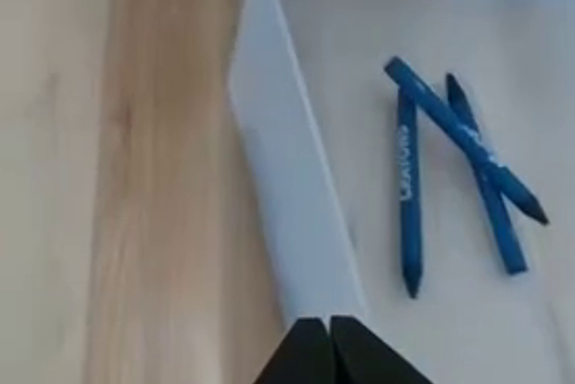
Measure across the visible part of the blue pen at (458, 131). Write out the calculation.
Physical size: about 9.1 cm
Edges: (390, 61), (547, 223)
Size in pixels = sqrt((547 - 390)^2 + (223 - 61)^2) = 226 px
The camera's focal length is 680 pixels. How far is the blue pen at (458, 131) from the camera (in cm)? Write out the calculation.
Depth = focal length * physical size / size in pixels = 680 * 9.1 / 226 = 27.4 cm
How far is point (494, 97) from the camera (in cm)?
29.5
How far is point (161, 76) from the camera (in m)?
0.252
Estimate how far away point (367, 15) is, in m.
0.292
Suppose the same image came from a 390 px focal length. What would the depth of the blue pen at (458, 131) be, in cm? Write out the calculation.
Depth = focal length * physical size / size in pixels = 390 * 9.1 / 226 = 15.7 cm
